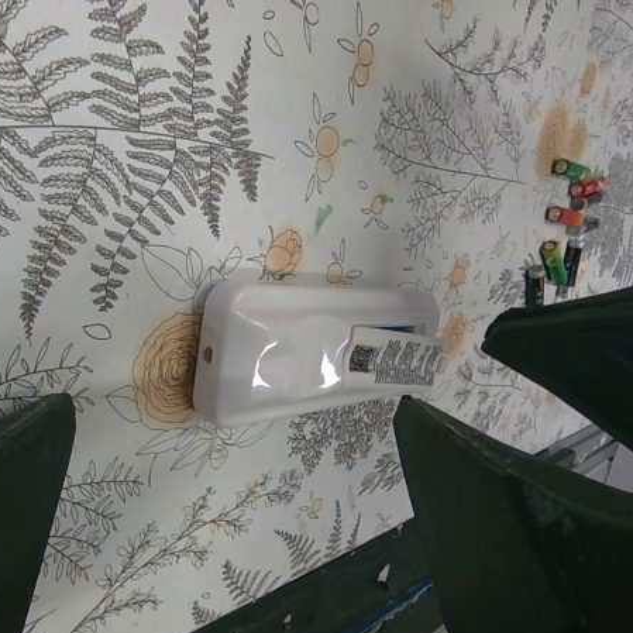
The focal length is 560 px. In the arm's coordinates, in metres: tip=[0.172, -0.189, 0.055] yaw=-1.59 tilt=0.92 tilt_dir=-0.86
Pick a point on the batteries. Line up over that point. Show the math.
Batteries: pixel (563, 216)
Where the gripper would land: (151, 373)
Gap right in the image ≈ 0.317 m
Gap up in the image ≈ 0.032 m
Image right, in the arm's axes = (cos(yaw), sin(yaw)) = (cos(-1.59), sin(-1.59)) = (-0.019, -1.000)
Image up, in the arm's axes = (-sin(yaw), cos(yaw)) = (1.000, -0.019)
Move = gap right · image right + gap up · image up = 0.317 · (-0.019, -1.000) + 0.032 · (1.000, -0.019) = (0.026, -0.318) m
Goal = tip + move = (0.172, -0.189) + (0.026, -0.318) = (0.198, -0.507) m
Length of the move = √(0.026² + (-0.318)²) = 0.319 m
Already lined up (within 0.02 m)? 0.319 ≥ 0.02, so no
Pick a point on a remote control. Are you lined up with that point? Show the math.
Remote control: pixel (293, 353)
Where the gripper would land: (151, 373)
Gap right in the image ≈ 0.042 m
Gap up in the image ≈ 0.004 m
Image right, in the arm's axes = (cos(yaw), sin(yaw)) = (cos(-1.59), sin(-1.59)) = (-0.019, -1.000)
Image up, in the arm's axes = (-sin(yaw), cos(yaw)) = (1.000, -0.019)
Move = gap right · image right + gap up · image up = 0.042 · (-0.019, -1.000) + 0.004 · (1.000, -0.019) = (0.003, -0.042) m
Goal = tip + move = (0.172, -0.189) + (0.003, -0.042) = (0.175, -0.231) m
Length of the move = √(0.003² + (-0.042)²) = 0.042 m
Lined up (within 0.02 m)? 0.042 ≥ 0.02, so no
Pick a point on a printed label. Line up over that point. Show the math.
Printed label: pixel (394, 361)
Where the gripper would land: (151, 373)
Gap right in the image ≈ 0.094 m
Gap up in the image ≈ -0.011 m, after correcting for the viewing angle (in raw pixels, the point is above the landing spot)
Image right, in the arm's axes = (cos(yaw), sin(yaw)) = (cos(-1.59), sin(-1.59)) = (-0.019, -1.000)
Image up, in the arm's axes = (-sin(yaw), cos(yaw)) = (1.000, -0.019)
Move = gap right · image right + gap up · image up = 0.094 · (-0.019, -1.000) + (-0.011) · (1.000, -0.019) = (-0.013, -0.094) m
Goal = tip + move = (0.172, -0.189) + (-0.013, -0.094) = (0.159, -0.283) m
Length of the move = √((-0.013)² + (-0.094)²) = 0.095 m
Already lined up (within 0.02 m)? 0.095 ≥ 0.02, so no
